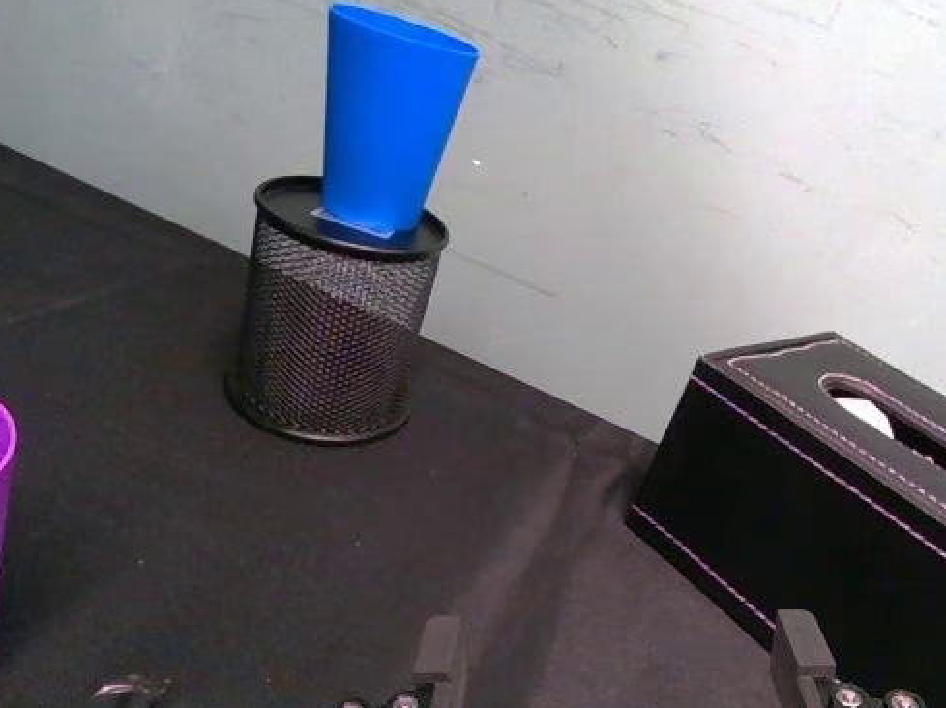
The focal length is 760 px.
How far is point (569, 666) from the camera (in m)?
0.282
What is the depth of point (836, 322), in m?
0.635
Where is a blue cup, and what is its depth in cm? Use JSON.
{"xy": [399, 74], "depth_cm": 29.6}
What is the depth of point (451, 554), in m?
0.313
